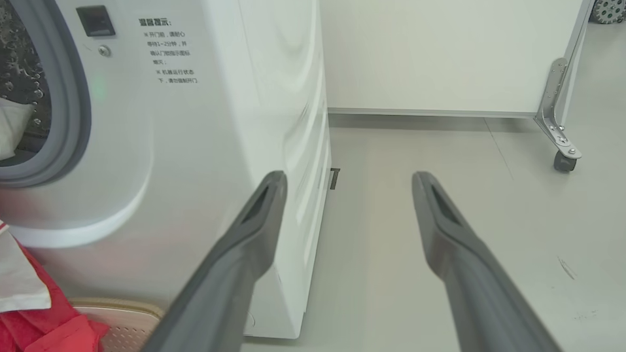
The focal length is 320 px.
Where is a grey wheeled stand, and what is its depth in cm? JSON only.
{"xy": [568, 156], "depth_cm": 74.2}
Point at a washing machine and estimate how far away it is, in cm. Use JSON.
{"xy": [131, 21], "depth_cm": 20.8}
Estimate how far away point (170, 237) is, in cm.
33.8
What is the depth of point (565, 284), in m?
0.55
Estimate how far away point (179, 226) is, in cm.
32.6
